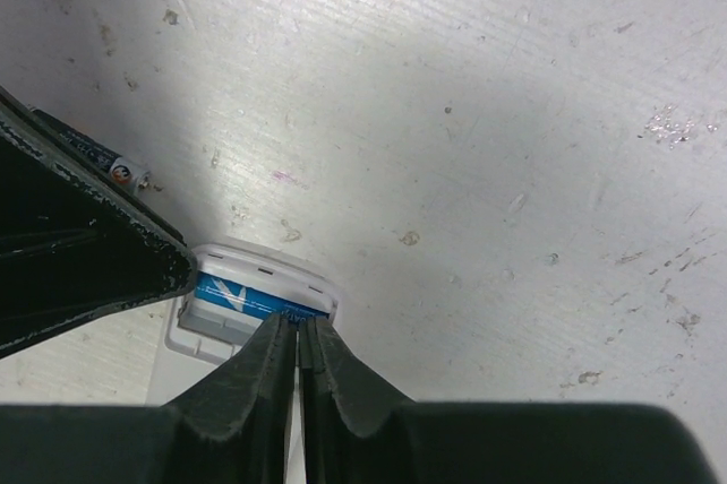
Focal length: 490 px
Q1. Is the blue battery at (241, 296) leftwards compared to the claw? Write 1 for yes and 0 for no.
A1. 1

Q2. I'd like the distance from the camera to the blue battery at (241, 296). (in inches) Roughly is fine. Say it as you would aloud.
A2. Six inches.

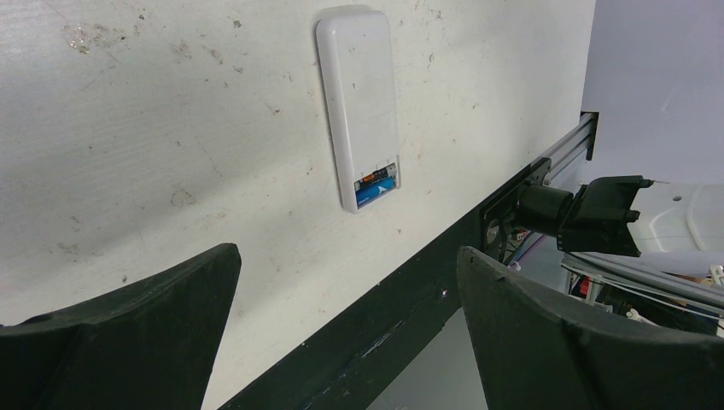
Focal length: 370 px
Q3. Is the black rail at (401, 307) leftwards compared to the claw? Write 1 for yes and 0 for no.
A3. 0

Q4. I'd like the distance from the camera to the black rail at (401, 307). (in inches) Roughly is fine. Say it as you would aloud.
A4. Fifteen inches.

